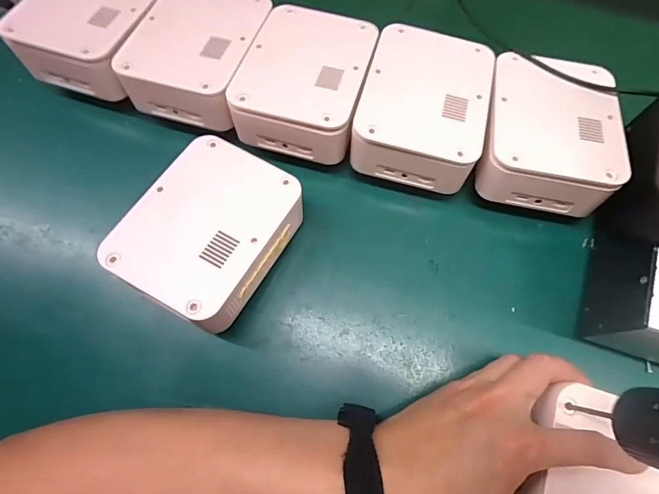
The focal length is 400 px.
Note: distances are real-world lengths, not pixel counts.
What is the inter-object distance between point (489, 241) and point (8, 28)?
429mm

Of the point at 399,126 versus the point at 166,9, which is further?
the point at 166,9

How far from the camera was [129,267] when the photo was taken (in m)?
0.286

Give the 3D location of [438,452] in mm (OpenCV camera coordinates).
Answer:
(61, 114, 217)

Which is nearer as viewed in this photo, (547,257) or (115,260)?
(115,260)

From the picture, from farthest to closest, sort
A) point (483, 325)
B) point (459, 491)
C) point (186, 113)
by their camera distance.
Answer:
point (186, 113), point (483, 325), point (459, 491)

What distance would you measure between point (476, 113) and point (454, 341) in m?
0.179

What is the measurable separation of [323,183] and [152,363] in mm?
199

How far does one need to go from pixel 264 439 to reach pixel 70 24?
1.181ft

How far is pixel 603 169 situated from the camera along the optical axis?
27.8cm

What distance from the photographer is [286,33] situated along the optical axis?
1.129 feet

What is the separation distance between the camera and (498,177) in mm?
300

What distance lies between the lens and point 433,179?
1.034 ft

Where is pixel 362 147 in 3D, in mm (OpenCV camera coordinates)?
(26, -76, 309)

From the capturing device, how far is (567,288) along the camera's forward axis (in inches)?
12.29

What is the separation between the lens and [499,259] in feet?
1.074

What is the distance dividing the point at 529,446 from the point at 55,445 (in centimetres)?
26.6

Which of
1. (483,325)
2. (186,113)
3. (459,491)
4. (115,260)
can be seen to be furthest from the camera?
(186,113)

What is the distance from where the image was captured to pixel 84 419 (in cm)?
25.2

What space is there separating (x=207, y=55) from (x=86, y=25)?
0.105 m

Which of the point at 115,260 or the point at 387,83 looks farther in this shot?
the point at 387,83

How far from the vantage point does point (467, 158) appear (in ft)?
0.954

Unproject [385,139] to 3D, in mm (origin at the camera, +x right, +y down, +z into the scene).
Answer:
(42, -80, 297)
